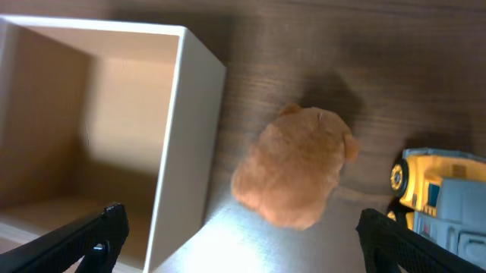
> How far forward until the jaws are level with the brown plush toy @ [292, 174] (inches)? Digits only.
2.9
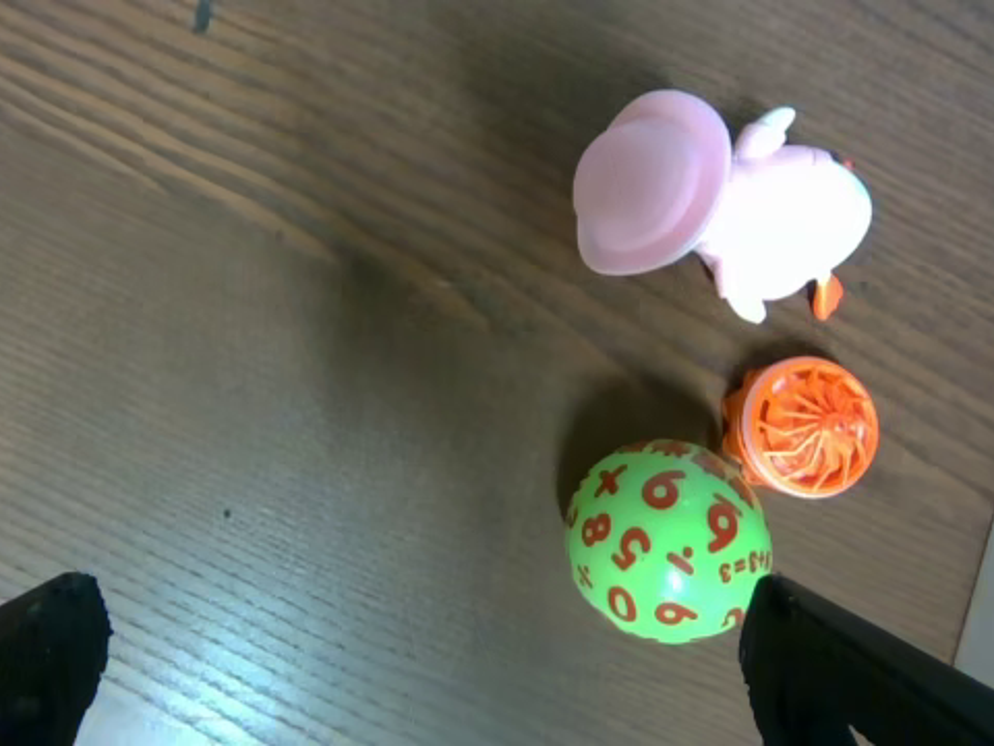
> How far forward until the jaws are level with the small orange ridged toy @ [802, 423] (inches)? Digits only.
5.6
